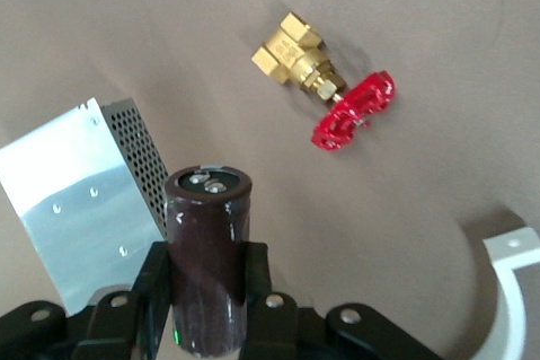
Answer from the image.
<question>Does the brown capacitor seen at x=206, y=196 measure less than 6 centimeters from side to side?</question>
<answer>yes</answer>
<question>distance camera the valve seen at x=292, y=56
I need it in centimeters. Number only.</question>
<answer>23.5</answer>
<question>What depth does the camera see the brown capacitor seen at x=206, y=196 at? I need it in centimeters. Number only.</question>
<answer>14.4</answer>
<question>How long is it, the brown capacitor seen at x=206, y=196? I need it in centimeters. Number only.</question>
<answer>6.9</answer>
